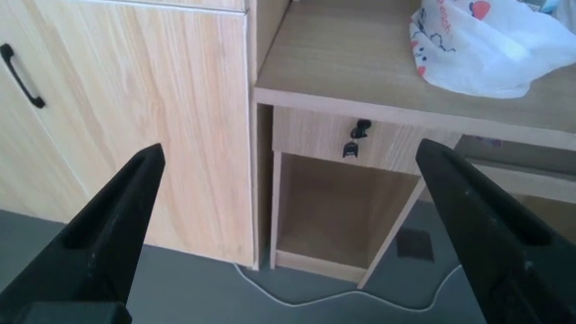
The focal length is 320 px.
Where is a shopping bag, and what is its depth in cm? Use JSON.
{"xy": [497, 37], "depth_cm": 41.5}
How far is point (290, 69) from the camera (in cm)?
51.6
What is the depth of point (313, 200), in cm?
102.8
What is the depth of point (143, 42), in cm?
46.7
